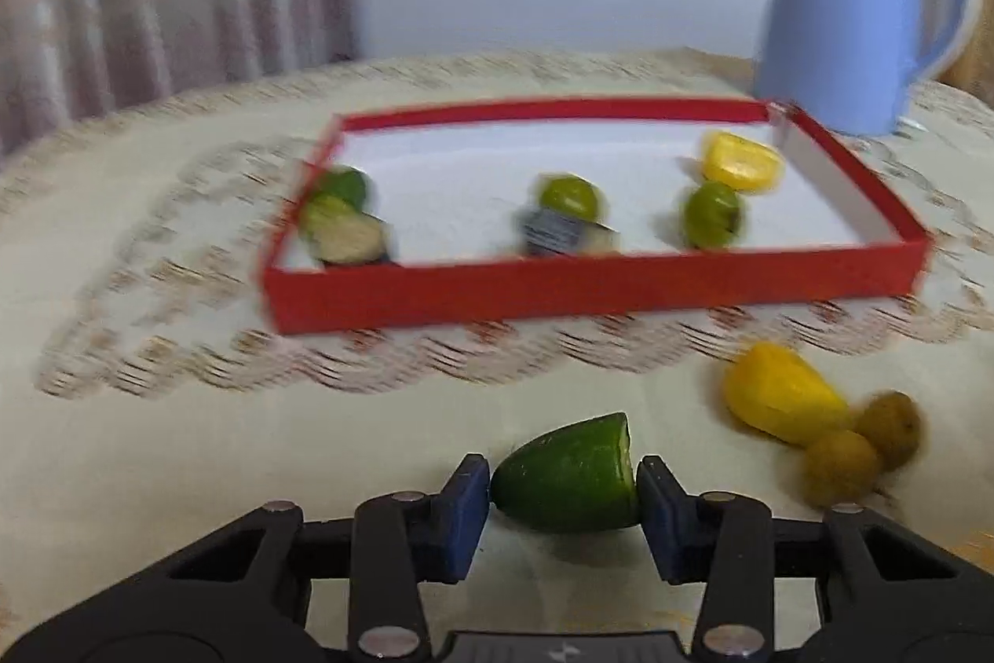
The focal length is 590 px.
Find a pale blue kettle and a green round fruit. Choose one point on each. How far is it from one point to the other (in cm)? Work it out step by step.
Pale blue kettle: pixel (840, 48), depth ≈ 43.0 cm
Green round fruit: pixel (714, 207), depth ≈ 27.0 cm
Gap across the image ≈ 25.2 cm
Depth gap = 43.0 - 27.0 = 16.0 cm
Total distance = √(gap across the image² + depth gap²) = √(25.2² + 16.0²) = 29.9 cm
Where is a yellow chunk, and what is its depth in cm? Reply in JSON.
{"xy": [735, 161], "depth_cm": 33.1}
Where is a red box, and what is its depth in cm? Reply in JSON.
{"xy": [334, 299], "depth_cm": 22.3}
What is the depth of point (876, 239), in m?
0.295
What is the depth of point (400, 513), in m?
0.092
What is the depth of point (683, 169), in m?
0.361
